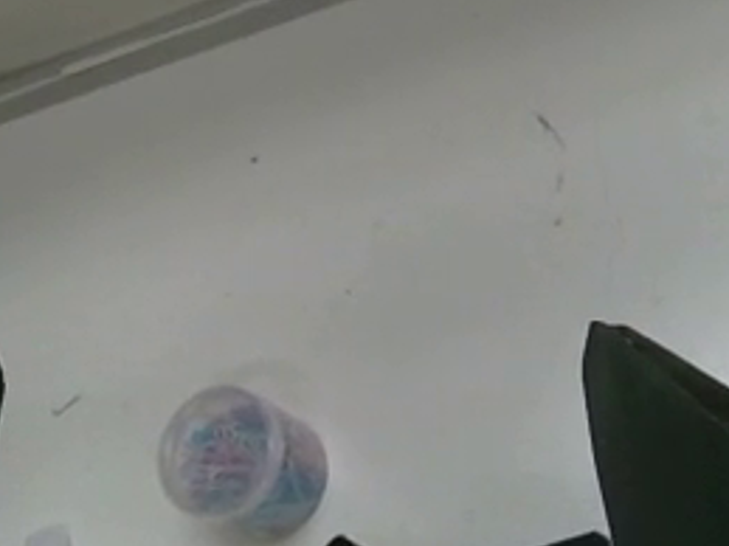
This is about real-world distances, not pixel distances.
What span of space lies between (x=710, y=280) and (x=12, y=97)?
1.504 feet

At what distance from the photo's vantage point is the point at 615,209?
1.668ft

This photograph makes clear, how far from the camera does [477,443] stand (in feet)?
1.62

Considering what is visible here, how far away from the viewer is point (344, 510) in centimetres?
50.7

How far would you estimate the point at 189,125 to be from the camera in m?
0.64

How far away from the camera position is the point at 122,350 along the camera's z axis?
0.59 m

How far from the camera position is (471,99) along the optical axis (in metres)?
0.56

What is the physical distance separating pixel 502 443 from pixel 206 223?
0.21 m

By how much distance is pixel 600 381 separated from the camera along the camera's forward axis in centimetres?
14.4

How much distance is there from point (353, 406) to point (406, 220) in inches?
3.76

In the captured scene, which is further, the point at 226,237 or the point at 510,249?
the point at 226,237

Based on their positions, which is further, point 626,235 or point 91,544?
point 91,544

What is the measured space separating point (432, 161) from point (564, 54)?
0.08 m

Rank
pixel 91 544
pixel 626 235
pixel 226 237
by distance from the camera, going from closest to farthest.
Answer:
1. pixel 626 235
2. pixel 91 544
3. pixel 226 237

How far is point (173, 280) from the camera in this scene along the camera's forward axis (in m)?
0.60

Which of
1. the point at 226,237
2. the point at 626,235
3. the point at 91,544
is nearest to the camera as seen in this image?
the point at 626,235

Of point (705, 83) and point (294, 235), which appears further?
point (294, 235)

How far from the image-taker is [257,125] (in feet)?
2.02

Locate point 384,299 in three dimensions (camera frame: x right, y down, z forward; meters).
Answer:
(0.009, 0.012, 0.540)

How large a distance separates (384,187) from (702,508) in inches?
18.29

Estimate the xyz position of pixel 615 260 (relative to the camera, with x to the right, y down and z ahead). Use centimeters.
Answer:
(11.1, -0.6, 49.9)

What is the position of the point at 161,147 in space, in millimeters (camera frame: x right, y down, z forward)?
(-117, -73, 638)

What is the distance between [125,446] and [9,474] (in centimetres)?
7.3
